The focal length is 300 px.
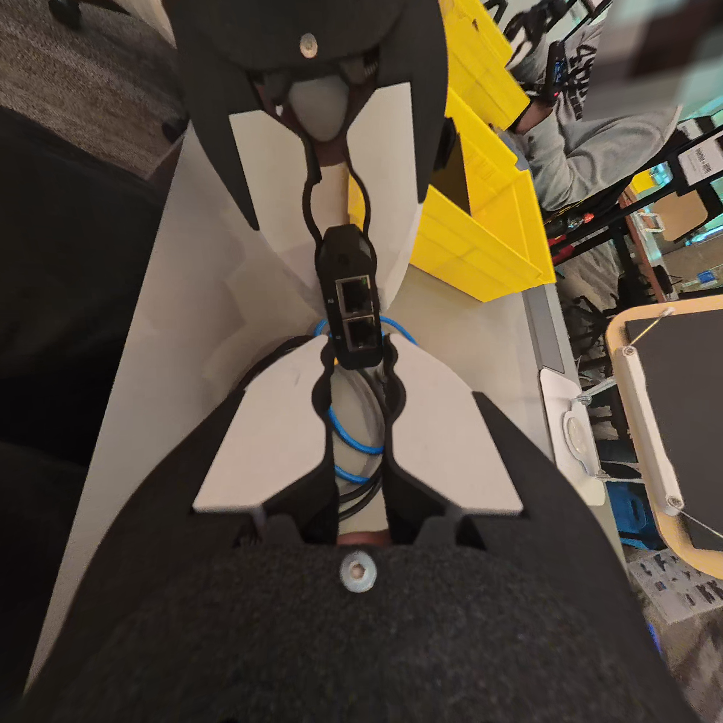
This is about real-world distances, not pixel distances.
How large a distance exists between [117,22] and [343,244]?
5.165ft

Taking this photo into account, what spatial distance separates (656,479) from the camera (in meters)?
0.368

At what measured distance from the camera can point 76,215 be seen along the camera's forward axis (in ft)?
0.930

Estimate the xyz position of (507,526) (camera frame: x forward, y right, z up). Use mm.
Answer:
(60, 29, -32)

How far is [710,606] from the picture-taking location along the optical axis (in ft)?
4.908

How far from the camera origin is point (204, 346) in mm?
224

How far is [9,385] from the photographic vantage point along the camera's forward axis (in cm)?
26.3

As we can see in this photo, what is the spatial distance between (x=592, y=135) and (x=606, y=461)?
6.067 ft

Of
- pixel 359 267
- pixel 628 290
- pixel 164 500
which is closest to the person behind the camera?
pixel 164 500

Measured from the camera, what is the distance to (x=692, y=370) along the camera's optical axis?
1.285ft

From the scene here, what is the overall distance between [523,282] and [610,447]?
204.3cm

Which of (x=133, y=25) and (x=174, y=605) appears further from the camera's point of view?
(x=133, y=25)

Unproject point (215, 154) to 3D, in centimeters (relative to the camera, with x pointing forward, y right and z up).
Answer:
(11.9, -5.7, 8.1)

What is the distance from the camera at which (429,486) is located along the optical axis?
0.067m

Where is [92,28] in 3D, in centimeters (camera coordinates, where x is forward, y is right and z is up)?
(93.2, -82.5, 102.2)

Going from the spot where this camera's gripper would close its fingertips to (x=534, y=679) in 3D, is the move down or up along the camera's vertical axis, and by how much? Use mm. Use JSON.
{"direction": "down", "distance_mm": 51}

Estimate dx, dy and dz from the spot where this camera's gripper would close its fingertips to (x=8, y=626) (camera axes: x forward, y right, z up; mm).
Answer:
(65, -242, -192)

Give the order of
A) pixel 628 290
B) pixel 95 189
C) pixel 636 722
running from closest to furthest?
pixel 636 722, pixel 95 189, pixel 628 290

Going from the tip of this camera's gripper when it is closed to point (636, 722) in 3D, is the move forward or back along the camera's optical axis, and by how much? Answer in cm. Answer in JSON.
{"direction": "back", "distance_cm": 10.7}

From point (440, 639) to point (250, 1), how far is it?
0.169 m

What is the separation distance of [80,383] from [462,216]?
0.421m

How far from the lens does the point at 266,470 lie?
0.228ft

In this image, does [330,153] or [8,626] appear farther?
[8,626]

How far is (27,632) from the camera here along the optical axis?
0.214m

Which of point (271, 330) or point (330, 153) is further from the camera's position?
point (271, 330)

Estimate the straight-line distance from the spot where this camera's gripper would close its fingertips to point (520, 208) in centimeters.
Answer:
48.2

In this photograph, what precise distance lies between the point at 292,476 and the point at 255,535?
0.044 feet
